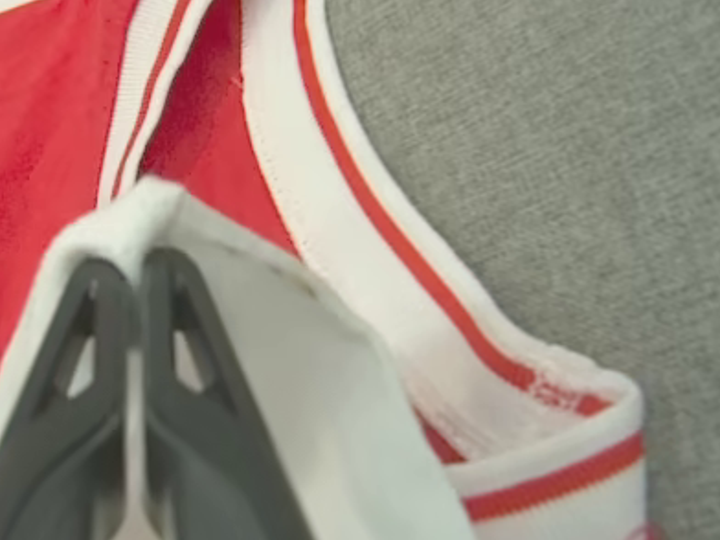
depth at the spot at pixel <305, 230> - 7 inches.
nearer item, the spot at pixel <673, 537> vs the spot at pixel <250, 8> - The spot at pixel <673, 537>.
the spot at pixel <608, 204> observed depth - 6 inches.
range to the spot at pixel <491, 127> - 7 inches.
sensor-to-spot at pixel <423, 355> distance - 6 inches.
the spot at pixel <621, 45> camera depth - 6 inches.
